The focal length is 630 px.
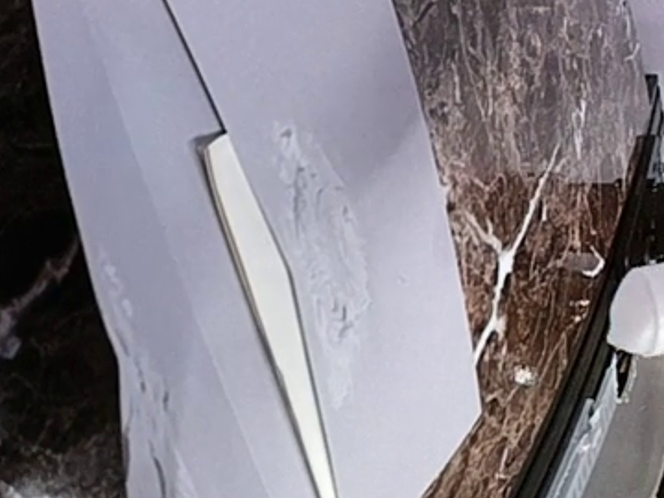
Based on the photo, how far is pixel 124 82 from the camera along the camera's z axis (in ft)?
0.397

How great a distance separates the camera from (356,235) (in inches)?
7.10

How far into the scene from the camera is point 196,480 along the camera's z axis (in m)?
0.137

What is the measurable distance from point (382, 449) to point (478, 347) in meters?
0.077

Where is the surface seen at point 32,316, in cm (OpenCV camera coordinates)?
(-5.5, 1.3, 10.7)

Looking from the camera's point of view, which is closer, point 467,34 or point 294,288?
point 294,288

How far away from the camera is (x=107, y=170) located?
11.8 centimetres

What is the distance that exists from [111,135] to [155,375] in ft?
0.167

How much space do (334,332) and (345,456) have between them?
39 mm

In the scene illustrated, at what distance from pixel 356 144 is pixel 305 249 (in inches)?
1.55

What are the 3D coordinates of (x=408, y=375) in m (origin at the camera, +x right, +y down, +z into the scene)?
(0.025, 0.041, 0.203)

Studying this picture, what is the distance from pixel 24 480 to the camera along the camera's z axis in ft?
0.345

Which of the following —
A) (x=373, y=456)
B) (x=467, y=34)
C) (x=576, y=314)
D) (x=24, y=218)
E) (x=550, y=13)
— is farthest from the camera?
(x=576, y=314)

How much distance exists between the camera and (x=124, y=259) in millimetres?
122

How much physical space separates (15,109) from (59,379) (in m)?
0.052

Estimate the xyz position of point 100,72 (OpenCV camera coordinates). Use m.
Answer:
(-0.045, -0.035, 0.116)

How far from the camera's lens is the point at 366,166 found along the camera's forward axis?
0.612 feet

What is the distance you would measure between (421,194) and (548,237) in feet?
0.455

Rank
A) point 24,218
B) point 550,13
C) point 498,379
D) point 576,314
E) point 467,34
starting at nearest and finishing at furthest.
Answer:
point 24,218
point 467,34
point 498,379
point 550,13
point 576,314

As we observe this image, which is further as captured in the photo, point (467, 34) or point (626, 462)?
point (626, 462)

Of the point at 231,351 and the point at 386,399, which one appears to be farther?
the point at 386,399

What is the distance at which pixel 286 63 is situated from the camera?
159 mm

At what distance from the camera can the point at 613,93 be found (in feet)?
1.471
